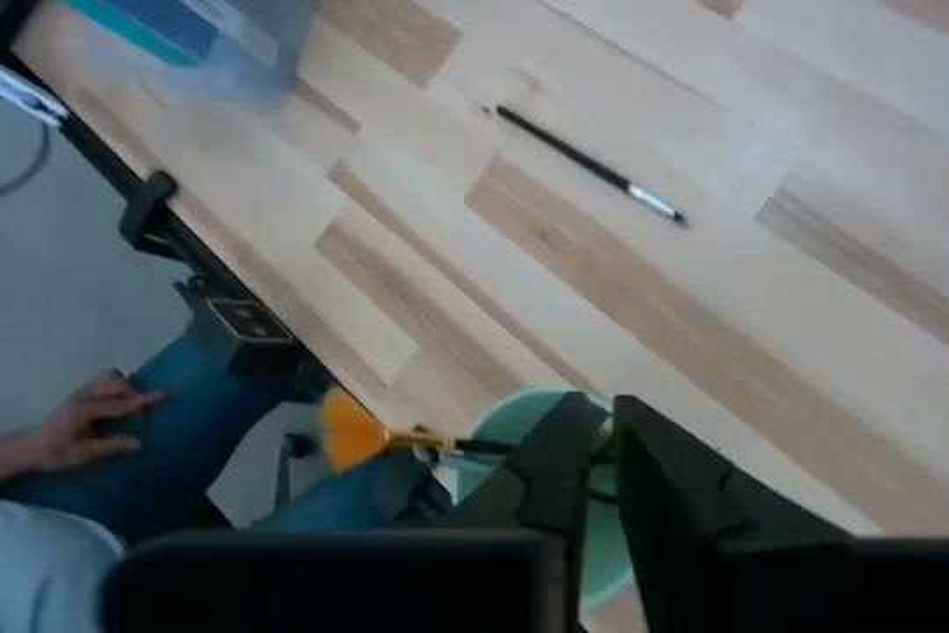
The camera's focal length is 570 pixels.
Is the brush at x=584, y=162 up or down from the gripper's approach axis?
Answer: up
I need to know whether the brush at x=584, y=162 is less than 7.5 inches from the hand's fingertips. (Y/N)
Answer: N
